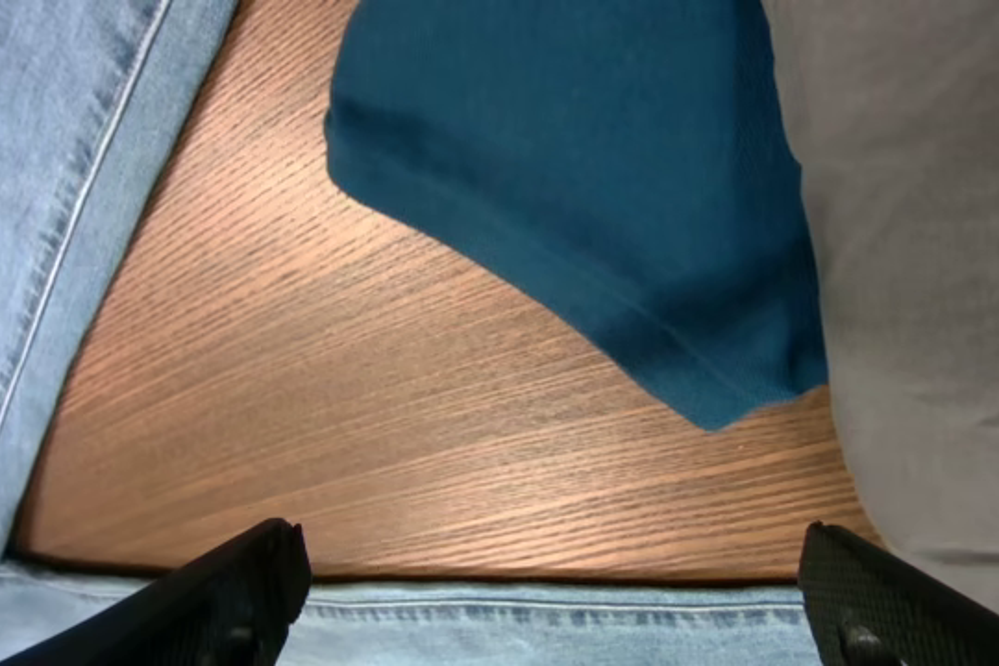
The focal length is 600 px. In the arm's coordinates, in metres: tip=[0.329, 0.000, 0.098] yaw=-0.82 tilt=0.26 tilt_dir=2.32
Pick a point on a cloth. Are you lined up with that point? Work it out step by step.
Cloth: pixel (555, 130)
Where the gripper would land: (637, 321)
Offset right in the image ≈ -0.027 m
Offset up in the image ≈ 0.053 m
Image right, in the arm's axes = (cos(yaw), sin(yaw)) = (cos(-0.82), sin(-0.82)) = (0.682, -0.731)
Image up, in the arm's axes = (-sin(yaw), cos(yaw)) = (0.731, 0.682)
Move = offset right × image right + offset up × image up = -0.027 × (0.682, -0.731) + 0.053 × (0.731, 0.682) = (0.020, 0.056) m
New position = tip + move = (0.329, 0.000) + (0.020, 0.056) = (0.349, 0.056) m
Distance to move = √(0.020² + 0.056²) = 0.059 m
Lined up (within 0.02 m)? 0.059 ≥ 0.02, so no
